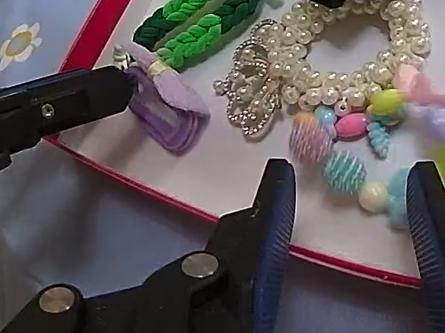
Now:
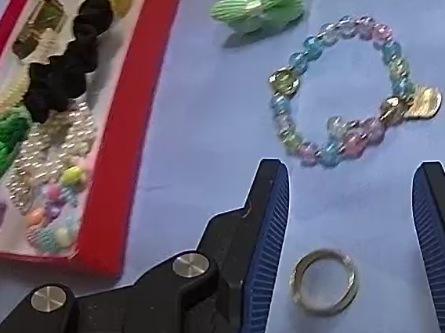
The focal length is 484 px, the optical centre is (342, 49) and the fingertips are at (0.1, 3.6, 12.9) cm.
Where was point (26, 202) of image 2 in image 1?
[264, 125]
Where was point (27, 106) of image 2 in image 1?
out of view
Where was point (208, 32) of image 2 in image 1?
out of view
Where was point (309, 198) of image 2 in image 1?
out of view
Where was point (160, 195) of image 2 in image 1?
out of view
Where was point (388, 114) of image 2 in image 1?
out of view
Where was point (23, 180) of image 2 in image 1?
[267, 89]
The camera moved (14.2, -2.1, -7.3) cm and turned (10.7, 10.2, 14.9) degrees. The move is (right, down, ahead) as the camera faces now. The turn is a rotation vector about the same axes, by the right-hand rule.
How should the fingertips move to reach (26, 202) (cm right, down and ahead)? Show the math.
In image 1: (264, 125)
Lens distortion: too large to triangulate
Depth ≈ 23.3 cm
Right of the camera ≈ -18.9 cm
Down from the camera ≈ 9.2 cm
Offset = (right, down, depth) − fingertips = (-18.9, 9.2, 23.3) − (0.1, 3.6, 12.9) = (-19.0, 5.6, 10.4) cm
If I closed now, would that point be between the fingertips? no
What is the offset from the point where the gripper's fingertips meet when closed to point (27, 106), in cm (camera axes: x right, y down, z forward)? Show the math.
In image 1: out of view, so can't triangulate
Depth ≈ 24.2 cm
Right of the camera ≈ -18.7 cm
Down from the camera ≈ 3.4 cm
Offset = (right, down, depth) − fingertips = (-18.7, 3.4, 24.2) − (0.1, 3.6, 12.9) = (-18.8, -0.2, 11.3) cm
If I closed now, would that point be between the fingertips? no
